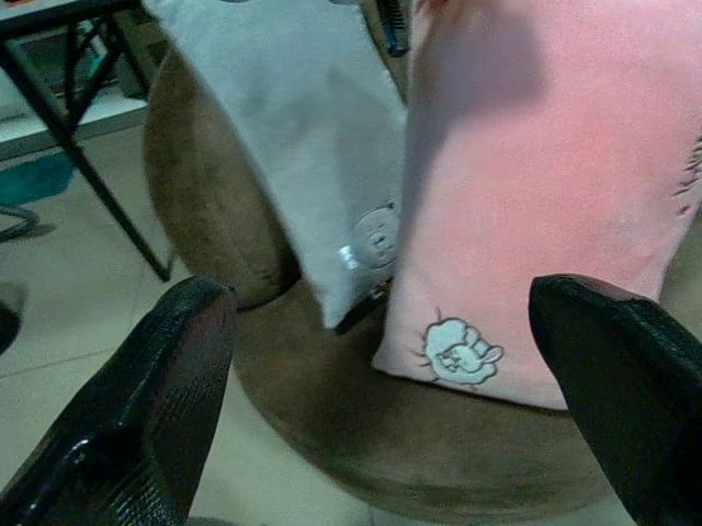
Prompt: In this picture, how far from the camera is point (550, 285)? [centimeters] Format: JSON
Response: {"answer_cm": 9.9}

Prompt: please estimate depth for the pink pillow at (547, 208)
[centimeters] Format: JSON
Response: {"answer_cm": 31.1}

Prompt: At what distance from the camera does point (649, 247) appear? [centimeters] Format: JSON
Response: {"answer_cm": 31.4}

Prompt: is point (330, 442) nearer to camera compared to point (487, 295)
Format: JSON
Response: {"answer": false}

Prompt: Find the depth of point (464, 19). [centimeters] Format: JSON
Response: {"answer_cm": 28.3}

Prompt: How far back from the lens is point (500, 490)? [centimeters] Format: JSON
Response: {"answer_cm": 44.8}

Prompt: how far away is point (487, 295) from the pink pillow at (547, 208)
[centimeters] Format: JSON
Response: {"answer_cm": 8.4}

